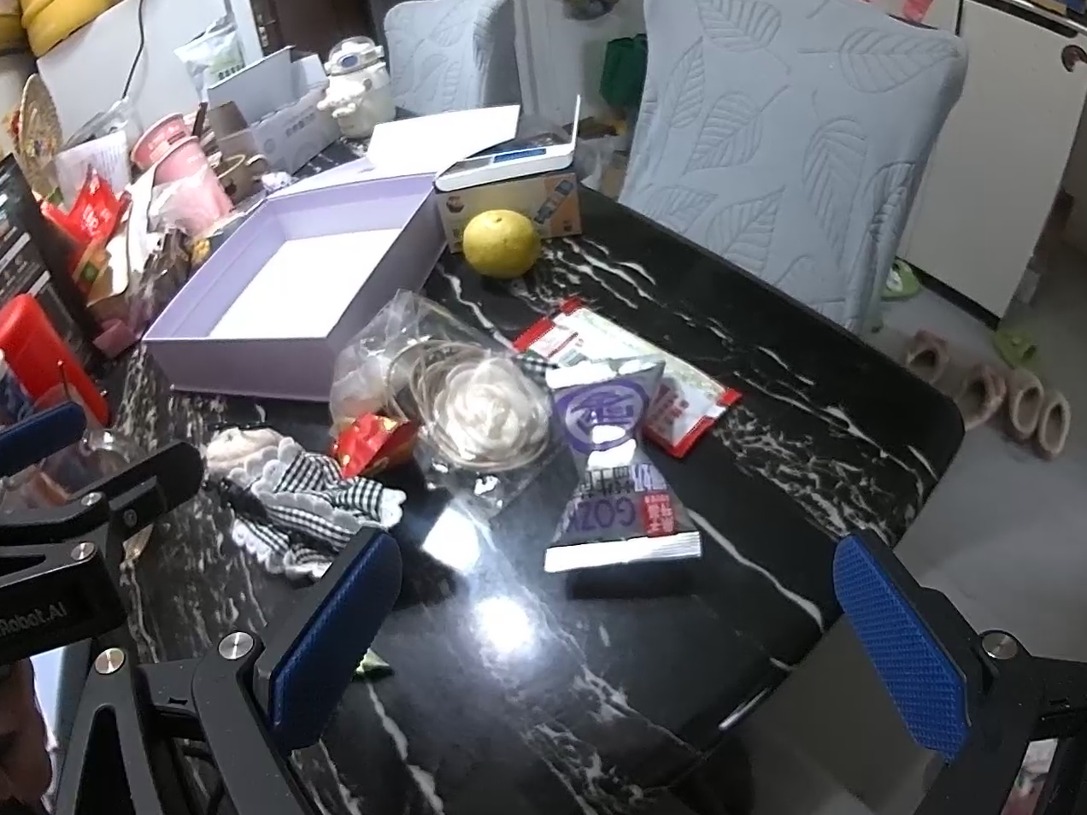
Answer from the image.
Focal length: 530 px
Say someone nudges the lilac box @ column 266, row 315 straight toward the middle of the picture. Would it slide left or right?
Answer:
Right
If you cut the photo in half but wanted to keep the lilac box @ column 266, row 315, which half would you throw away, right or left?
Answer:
Right
